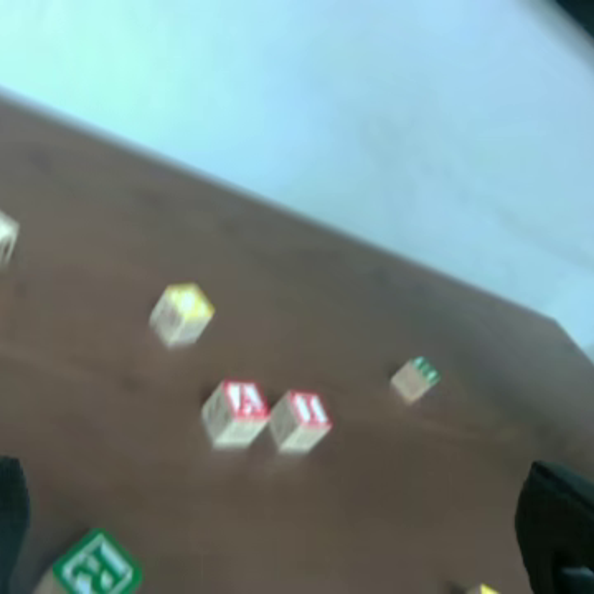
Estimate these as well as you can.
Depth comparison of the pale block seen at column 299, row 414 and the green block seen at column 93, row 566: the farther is the pale block.
